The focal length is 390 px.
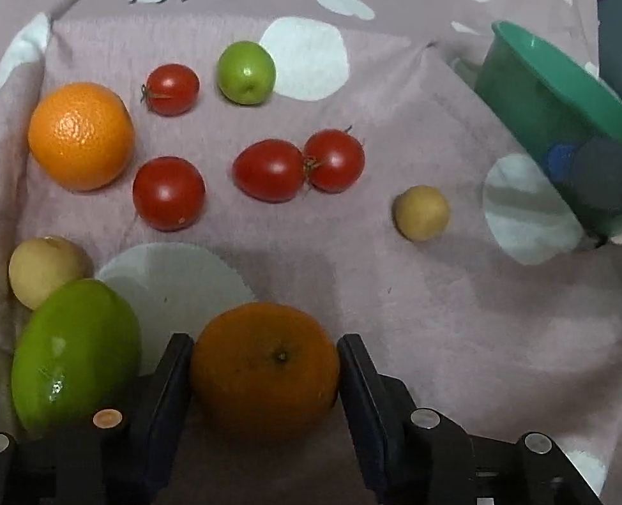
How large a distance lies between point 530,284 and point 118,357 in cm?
19.2

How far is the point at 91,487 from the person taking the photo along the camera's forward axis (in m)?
0.052

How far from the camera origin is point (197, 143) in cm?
18.3

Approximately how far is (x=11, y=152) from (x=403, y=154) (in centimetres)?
19.9

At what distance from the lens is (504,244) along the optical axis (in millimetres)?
198

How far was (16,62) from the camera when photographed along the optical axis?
138 millimetres

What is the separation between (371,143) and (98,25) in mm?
177

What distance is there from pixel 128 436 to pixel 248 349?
38mm

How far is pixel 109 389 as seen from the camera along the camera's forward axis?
0.087 meters

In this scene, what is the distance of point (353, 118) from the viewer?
22.6cm

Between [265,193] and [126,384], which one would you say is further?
[265,193]

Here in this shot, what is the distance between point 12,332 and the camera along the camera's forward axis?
0.310ft

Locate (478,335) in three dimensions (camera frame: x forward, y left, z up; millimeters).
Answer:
(165, -77, -37)

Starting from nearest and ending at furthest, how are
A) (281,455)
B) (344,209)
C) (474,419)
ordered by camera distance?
1. (281,455)
2. (474,419)
3. (344,209)

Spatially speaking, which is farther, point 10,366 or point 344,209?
point 344,209

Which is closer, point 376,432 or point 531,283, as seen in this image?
point 376,432

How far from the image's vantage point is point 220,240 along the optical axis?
6.14 inches

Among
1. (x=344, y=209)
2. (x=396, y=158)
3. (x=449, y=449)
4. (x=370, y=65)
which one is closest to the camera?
(x=449, y=449)

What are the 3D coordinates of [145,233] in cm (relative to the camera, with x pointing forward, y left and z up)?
(14.6, 6.5, 0.7)

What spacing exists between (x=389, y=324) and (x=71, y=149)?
0.141 meters

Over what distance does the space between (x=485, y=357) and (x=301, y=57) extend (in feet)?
0.683

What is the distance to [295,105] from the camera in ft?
0.734

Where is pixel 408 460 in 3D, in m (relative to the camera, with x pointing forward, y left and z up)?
(0.071, -0.021, -0.042)
